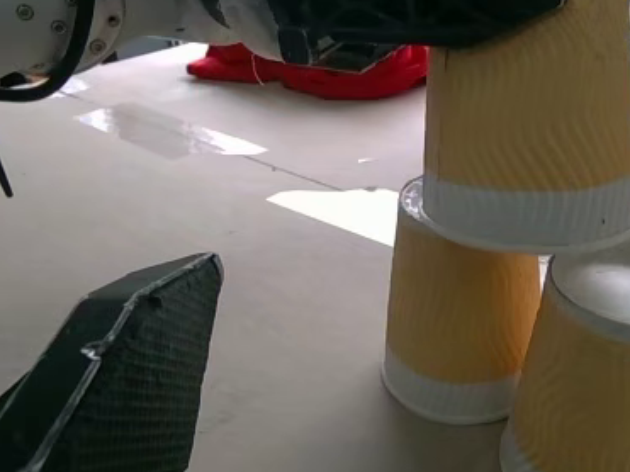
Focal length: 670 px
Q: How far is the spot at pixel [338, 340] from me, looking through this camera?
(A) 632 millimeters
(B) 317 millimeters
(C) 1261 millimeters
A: (B)
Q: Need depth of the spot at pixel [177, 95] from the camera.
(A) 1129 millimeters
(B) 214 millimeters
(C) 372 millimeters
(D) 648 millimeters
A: (D)
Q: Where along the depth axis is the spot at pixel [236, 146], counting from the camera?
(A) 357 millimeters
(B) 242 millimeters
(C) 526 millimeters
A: (C)
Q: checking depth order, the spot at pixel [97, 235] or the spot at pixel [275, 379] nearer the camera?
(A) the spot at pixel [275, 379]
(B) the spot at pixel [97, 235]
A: (A)
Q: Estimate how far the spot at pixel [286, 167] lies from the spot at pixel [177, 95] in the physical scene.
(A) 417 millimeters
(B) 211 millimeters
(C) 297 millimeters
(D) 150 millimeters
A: (B)
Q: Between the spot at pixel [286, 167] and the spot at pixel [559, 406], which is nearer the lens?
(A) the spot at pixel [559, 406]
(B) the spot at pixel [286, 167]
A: (A)
